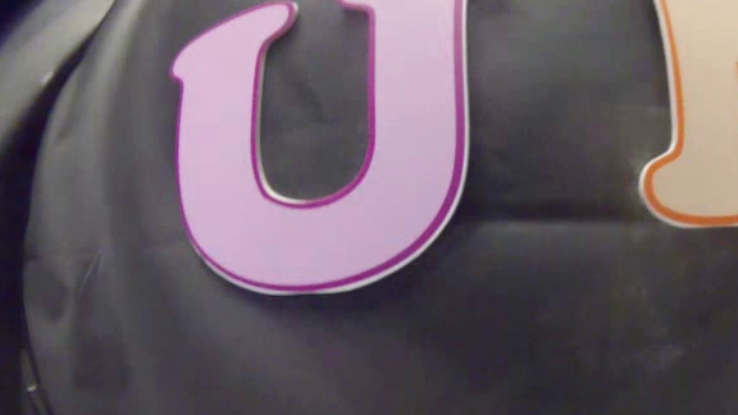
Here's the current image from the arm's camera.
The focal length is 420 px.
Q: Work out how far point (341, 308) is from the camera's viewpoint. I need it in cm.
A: 29.6
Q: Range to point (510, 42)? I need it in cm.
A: 25.1
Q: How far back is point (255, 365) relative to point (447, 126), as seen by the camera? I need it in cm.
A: 6.9
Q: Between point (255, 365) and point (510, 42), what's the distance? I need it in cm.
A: 33.8
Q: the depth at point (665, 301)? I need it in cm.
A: 21.0
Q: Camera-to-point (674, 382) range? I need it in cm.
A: 20.3
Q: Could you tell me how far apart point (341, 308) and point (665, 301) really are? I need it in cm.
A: 22.4
